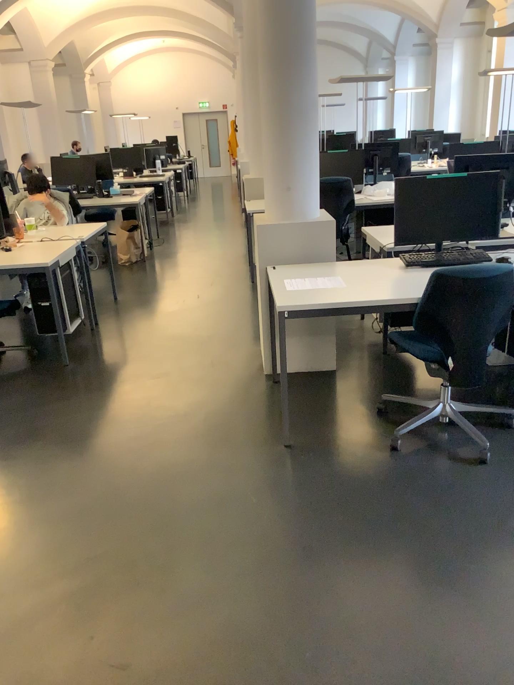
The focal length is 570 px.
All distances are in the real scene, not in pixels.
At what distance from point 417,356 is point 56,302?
255 centimetres

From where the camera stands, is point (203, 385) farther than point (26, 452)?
Yes

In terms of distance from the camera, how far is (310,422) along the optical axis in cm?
303

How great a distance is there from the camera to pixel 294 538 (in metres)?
2.17

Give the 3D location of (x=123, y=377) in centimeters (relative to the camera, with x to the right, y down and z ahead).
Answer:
(-87, 28, 373)

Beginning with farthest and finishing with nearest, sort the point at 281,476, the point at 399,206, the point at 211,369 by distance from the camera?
the point at 211,369, the point at 399,206, the point at 281,476

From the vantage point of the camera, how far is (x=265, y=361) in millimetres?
3680

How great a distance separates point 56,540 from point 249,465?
891mm

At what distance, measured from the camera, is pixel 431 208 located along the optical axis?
3074 millimetres

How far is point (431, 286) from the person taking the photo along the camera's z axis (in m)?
2.53

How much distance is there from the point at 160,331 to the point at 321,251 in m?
1.63

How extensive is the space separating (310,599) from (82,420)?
178cm

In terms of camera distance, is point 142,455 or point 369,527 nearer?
point 369,527

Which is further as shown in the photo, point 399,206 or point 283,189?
point 283,189

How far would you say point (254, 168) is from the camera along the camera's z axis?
3.41m

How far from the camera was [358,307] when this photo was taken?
2.56 metres

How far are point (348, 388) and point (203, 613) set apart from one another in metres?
1.80

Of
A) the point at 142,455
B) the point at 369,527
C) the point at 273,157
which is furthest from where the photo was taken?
the point at 273,157

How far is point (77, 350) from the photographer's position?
4219 mm

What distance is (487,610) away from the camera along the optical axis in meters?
1.82

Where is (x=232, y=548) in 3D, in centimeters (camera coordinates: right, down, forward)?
(-9, 80, 214)

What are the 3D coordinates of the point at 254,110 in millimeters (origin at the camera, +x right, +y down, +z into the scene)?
(-9, -1297, 3285)

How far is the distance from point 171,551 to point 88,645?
449 mm
